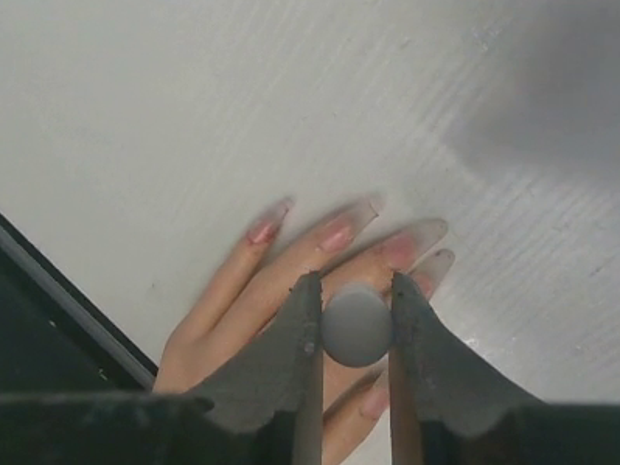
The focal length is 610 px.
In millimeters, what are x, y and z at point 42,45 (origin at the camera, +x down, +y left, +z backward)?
(-76, 109, -255)

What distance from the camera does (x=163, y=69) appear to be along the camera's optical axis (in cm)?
22.8

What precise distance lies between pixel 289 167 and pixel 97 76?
0.300 feet

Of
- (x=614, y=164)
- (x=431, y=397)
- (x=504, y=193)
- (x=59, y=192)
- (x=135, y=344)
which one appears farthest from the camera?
(x=135, y=344)

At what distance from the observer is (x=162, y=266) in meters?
0.28

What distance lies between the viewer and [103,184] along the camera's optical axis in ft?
0.90

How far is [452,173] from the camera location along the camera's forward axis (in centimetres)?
18.7

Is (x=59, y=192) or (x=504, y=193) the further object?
(x=59, y=192)

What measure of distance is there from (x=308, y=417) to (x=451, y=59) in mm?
124

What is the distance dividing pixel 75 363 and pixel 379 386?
0.625 ft

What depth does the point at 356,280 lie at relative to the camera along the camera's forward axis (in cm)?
20.9

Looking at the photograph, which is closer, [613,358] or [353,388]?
[613,358]

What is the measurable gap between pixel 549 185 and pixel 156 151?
15.2cm

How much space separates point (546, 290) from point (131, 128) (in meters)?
0.17

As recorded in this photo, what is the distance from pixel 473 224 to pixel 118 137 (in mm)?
150

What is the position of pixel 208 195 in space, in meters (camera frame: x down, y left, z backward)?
(-0.015, 0.039, -0.243)

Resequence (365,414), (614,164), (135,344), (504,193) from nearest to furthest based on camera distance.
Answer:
1. (614,164)
2. (504,193)
3. (365,414)
4. (135,344)

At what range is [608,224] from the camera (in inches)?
6.64

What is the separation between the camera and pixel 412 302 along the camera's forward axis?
11.9 centimetres

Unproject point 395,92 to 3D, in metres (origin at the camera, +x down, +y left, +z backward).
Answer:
(-0.043, -0.027, -0.185)

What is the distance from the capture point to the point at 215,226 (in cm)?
24.9

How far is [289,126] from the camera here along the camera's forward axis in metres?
0.21

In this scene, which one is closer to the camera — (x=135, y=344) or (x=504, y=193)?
(x=504, y=193)
